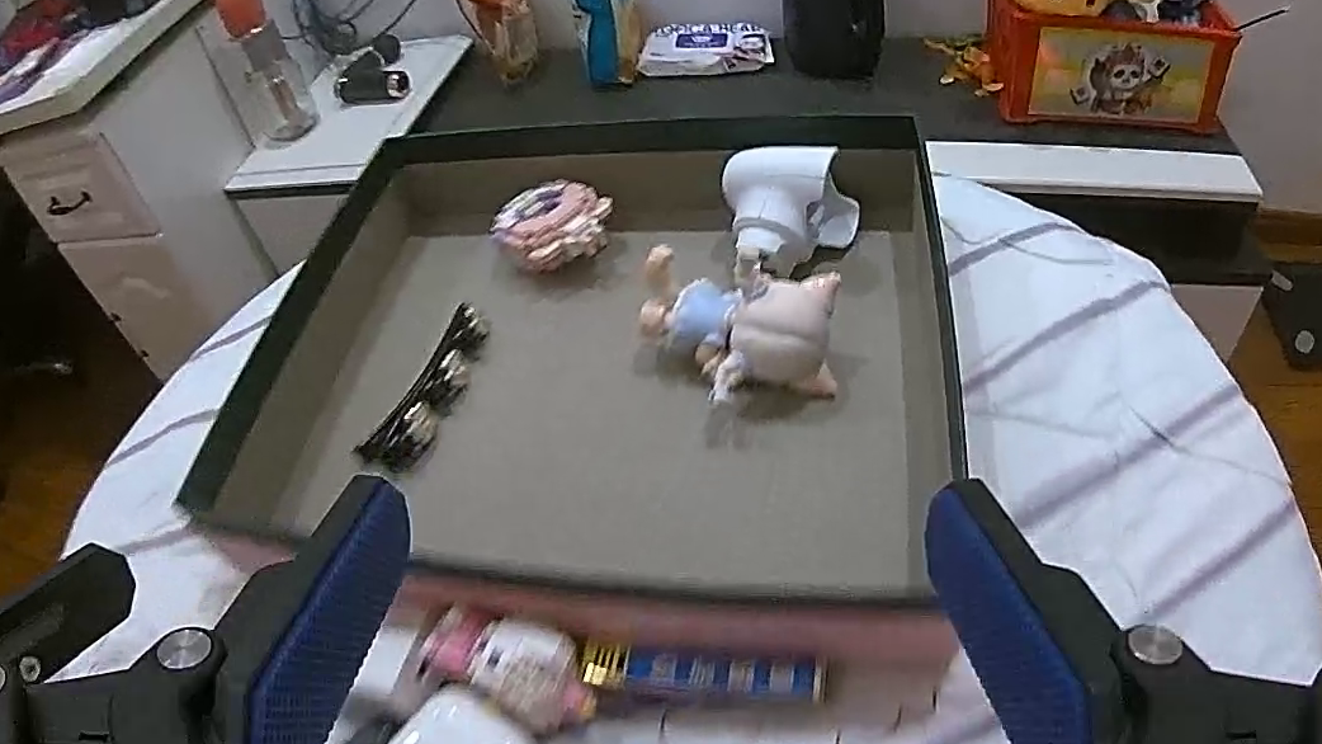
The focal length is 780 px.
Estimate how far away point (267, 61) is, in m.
1.03
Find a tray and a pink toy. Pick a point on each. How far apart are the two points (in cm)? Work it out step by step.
Tray: pixel (582, 489), depth ≈ 29.6 cm
Pink toy: pixel (765, 334), depth ≈ 29.5 cm
Difference across the image ≈ 9.3 cm
Depth difference = 29.6 - 29.5 = 0.1 cm
Total distance = sqrt(difference across the image^2 + depth difference^2) = sqrt(9.3^2 + 0.1^2) = 9.3 cm
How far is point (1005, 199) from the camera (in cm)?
38.4
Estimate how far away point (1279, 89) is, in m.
1.01
